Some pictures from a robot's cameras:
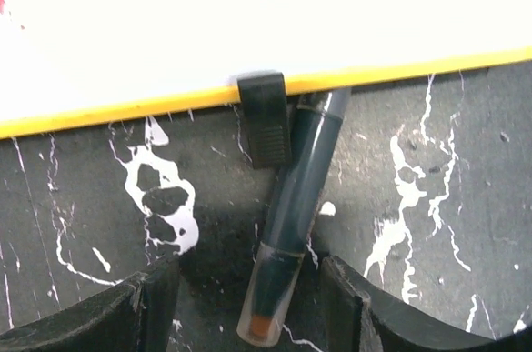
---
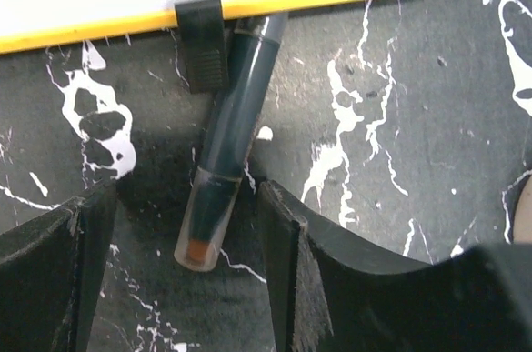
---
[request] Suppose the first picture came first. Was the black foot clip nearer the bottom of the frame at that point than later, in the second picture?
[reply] yes
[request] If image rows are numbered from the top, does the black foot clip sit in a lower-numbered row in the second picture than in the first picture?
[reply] yes
